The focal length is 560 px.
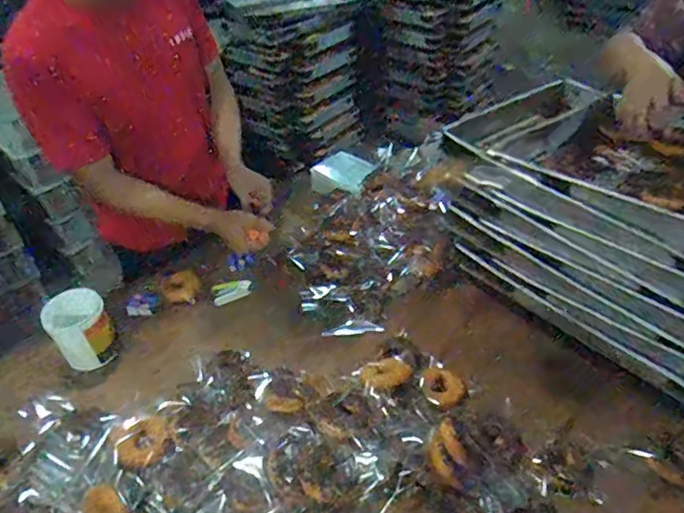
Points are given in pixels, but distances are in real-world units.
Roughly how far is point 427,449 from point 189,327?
0.555m

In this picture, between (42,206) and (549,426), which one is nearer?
(549,426)

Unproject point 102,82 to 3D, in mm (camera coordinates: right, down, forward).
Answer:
(-462, -336, 1083)

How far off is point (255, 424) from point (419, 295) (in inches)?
17.05

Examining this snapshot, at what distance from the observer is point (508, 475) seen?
82.8 centimetres

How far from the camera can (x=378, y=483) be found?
80.1 centimetres

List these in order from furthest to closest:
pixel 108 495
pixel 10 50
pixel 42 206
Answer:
pixel 42 206, pixel 10 50, pixel 108 495

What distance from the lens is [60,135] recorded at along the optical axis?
1.097m

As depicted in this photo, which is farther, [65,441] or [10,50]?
[10,50]

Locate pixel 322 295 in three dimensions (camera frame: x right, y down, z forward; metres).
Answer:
(-0.040, 0.080, 1.161)

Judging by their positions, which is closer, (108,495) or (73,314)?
(108,495)

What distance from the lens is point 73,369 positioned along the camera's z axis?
1.062m

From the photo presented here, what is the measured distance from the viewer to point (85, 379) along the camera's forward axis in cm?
105.6

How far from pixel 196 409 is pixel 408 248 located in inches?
20.04

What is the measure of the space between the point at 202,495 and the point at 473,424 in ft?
1.405

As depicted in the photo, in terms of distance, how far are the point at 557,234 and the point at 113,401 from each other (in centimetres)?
85.0

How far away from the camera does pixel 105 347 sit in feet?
3.536

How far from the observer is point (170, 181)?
3.784 ft

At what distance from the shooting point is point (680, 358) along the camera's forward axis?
0.827m

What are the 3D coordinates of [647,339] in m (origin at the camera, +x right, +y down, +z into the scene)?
(0.463, 0.126, 0.852)

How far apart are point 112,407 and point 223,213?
1.415 feet

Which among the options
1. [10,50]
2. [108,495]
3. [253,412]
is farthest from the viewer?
[10,50]

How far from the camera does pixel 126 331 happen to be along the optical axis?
1.120 m
